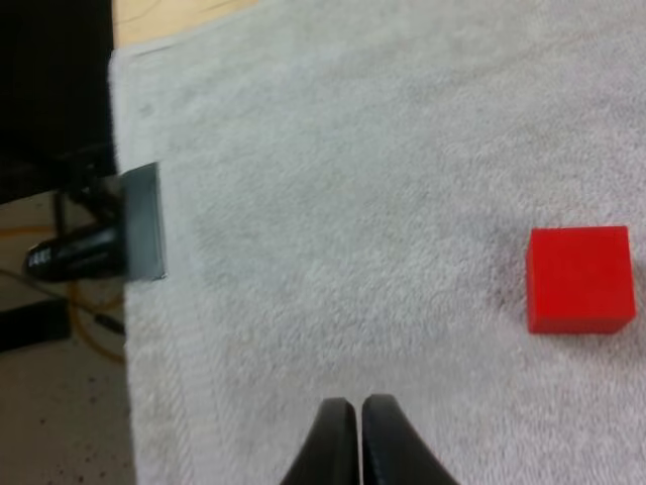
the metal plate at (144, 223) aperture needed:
21 mm
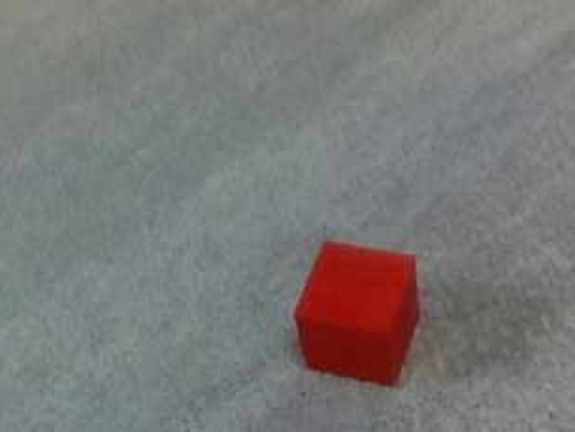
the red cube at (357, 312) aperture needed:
51 mm
